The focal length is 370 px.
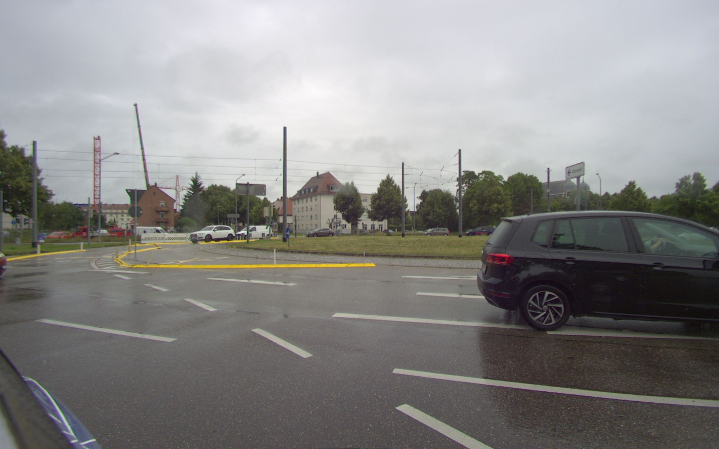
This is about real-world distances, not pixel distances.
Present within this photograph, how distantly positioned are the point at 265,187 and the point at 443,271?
56.7 ft

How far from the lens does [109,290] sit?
8511mm

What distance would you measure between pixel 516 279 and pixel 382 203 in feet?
221

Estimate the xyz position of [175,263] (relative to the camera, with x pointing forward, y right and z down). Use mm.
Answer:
(14453, -6892, 1500)

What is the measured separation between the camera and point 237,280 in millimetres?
9465

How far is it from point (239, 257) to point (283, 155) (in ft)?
44.1

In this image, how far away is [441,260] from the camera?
12.9 meters

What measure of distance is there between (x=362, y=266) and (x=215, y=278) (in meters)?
4.43

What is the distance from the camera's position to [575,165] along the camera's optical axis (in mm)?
13366

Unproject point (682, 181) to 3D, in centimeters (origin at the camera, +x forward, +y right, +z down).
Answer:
(5376, 4725, -583)

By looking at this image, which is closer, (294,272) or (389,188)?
(294,272)

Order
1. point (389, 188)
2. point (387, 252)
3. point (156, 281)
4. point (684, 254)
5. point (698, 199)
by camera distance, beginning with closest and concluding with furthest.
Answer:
point (684, 254) → point (156, 281) → point (387, 252) → point (698, 199) → point (389, 188)

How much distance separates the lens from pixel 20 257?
61.2 ft

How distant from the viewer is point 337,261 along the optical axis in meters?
13.5

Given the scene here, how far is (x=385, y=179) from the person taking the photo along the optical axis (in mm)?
76265

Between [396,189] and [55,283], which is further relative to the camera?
[396,189]

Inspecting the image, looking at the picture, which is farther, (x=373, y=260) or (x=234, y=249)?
(x=234, y=249)

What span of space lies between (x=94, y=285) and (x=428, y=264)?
924cm

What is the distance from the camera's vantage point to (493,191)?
6985 cm

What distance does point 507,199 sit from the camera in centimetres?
7009

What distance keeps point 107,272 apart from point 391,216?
67469 mm

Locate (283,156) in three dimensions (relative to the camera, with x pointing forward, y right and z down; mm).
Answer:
(28080, -5285, -4862)

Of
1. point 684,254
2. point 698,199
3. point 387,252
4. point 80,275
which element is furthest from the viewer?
point 698,199
